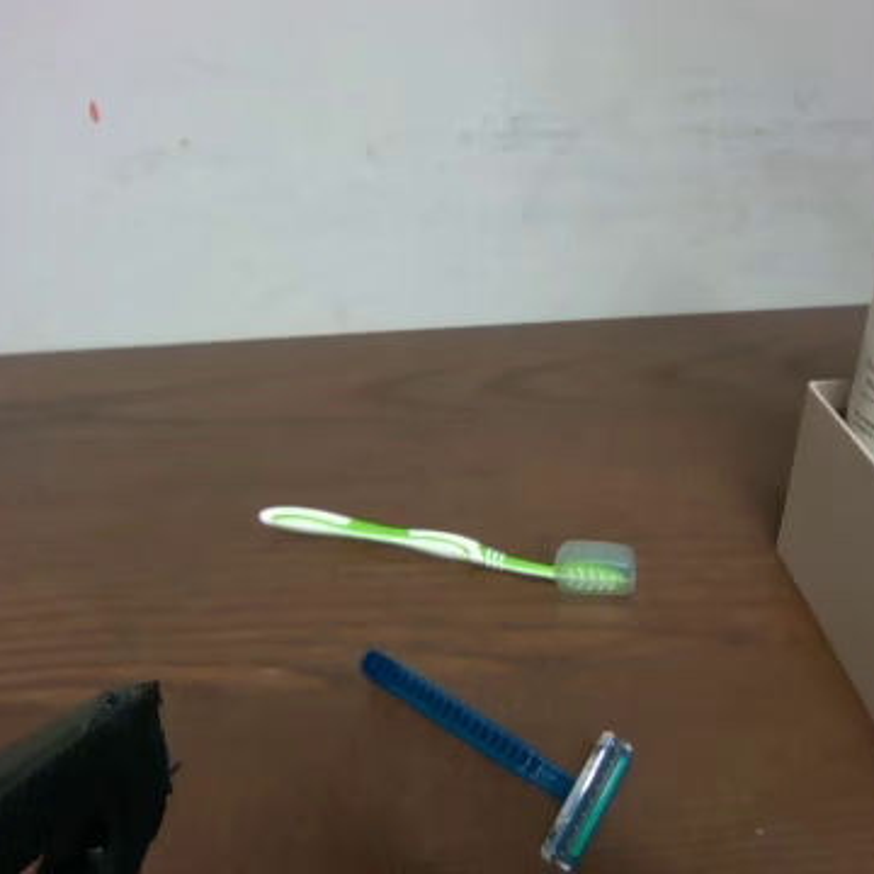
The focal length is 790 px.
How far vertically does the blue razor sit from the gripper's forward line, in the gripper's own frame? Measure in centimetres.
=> 14.6 down
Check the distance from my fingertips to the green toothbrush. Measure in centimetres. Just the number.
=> 26.3
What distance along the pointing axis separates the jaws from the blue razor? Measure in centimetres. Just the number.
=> 11.1
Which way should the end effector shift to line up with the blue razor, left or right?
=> right
